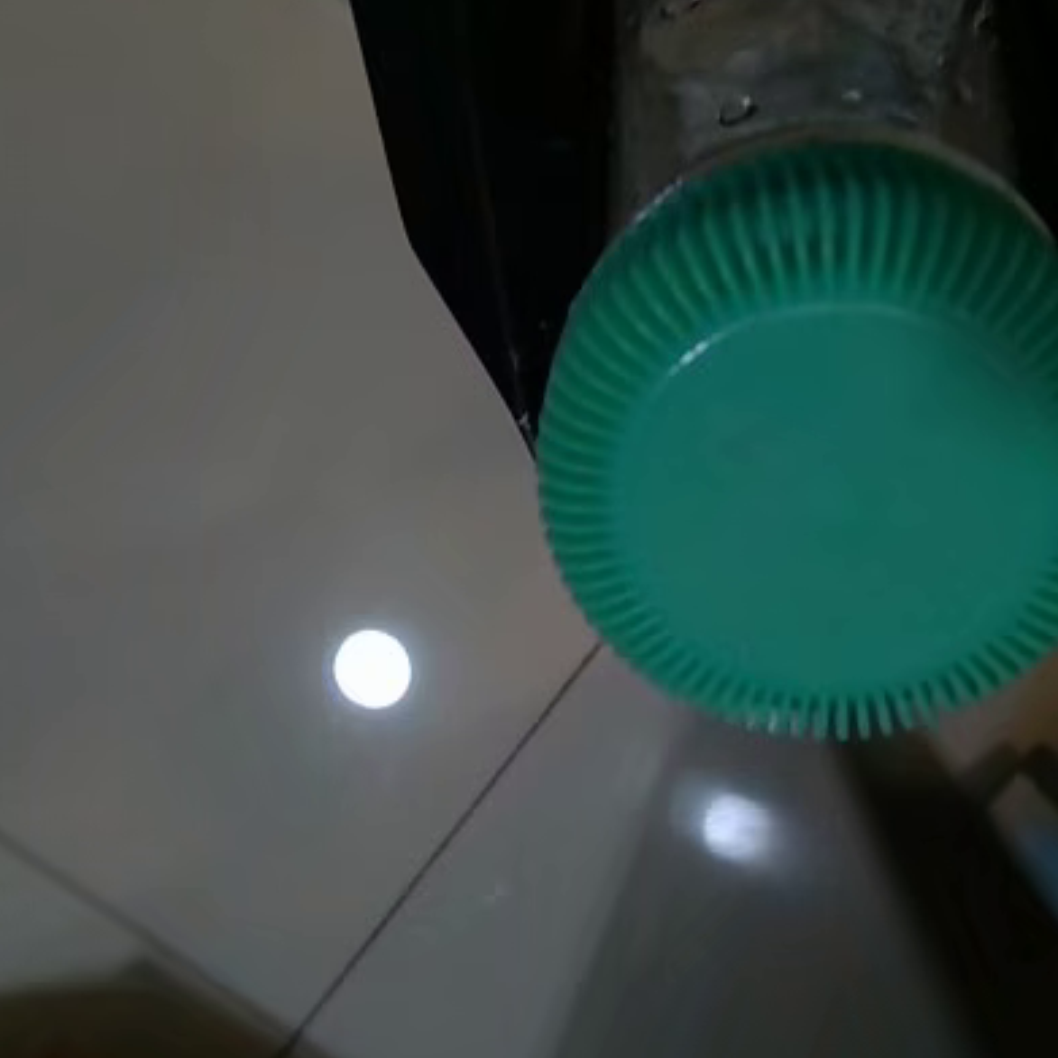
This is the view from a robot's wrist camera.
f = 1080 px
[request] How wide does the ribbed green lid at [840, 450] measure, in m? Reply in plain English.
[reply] The breadth of the ribbed green lid at [840, 450] is about 0.035 meters.
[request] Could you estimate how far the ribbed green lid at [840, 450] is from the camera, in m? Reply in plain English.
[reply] The ribbed green lid at [840, 450] is at a depth of 0.061 meters.
